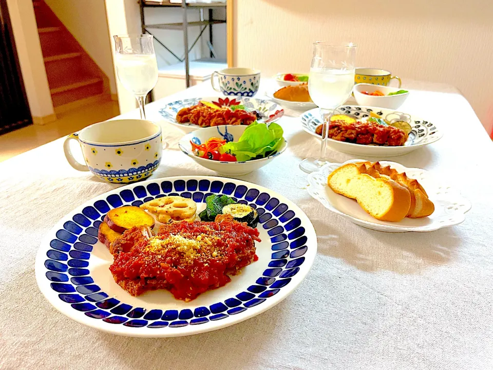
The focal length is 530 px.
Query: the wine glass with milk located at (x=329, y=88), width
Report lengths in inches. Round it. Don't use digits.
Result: Two inches.
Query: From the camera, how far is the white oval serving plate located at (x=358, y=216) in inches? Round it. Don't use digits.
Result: Twenty-four inches.
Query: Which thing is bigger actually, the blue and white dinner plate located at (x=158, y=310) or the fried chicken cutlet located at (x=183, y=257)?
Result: The blue and white dinner plate.
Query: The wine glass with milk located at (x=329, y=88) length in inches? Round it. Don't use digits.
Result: Seven inches.
